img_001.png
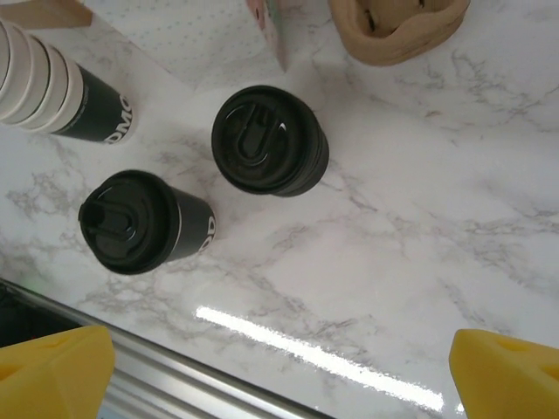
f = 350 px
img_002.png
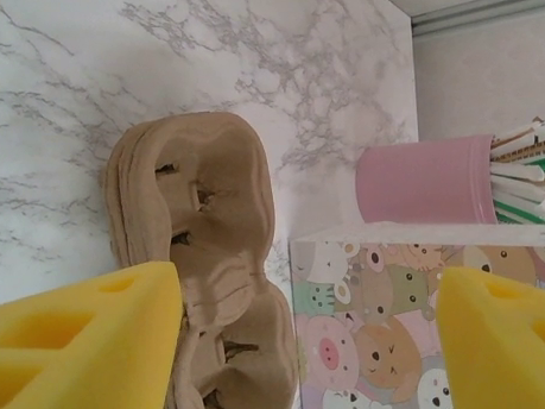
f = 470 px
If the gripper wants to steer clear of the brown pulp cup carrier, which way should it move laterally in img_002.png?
right
